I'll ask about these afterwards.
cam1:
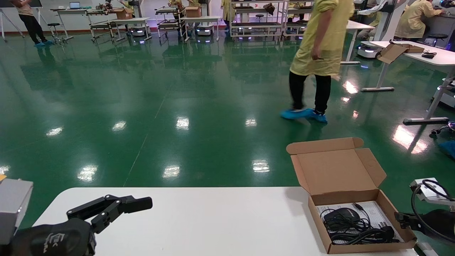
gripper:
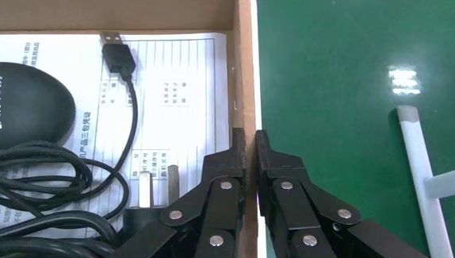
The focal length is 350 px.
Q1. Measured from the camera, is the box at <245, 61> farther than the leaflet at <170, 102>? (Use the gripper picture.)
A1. no

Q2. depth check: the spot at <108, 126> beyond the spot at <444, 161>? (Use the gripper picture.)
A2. no

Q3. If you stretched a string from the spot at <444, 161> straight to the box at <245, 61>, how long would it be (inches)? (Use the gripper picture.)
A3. 8.6 inches

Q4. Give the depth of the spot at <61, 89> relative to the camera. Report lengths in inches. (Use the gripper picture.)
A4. 8.3 inches

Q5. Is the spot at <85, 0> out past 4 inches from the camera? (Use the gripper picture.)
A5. yes

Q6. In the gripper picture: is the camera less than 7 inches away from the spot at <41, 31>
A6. no

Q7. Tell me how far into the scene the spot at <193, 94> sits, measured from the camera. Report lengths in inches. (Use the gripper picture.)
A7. 9.0 inches

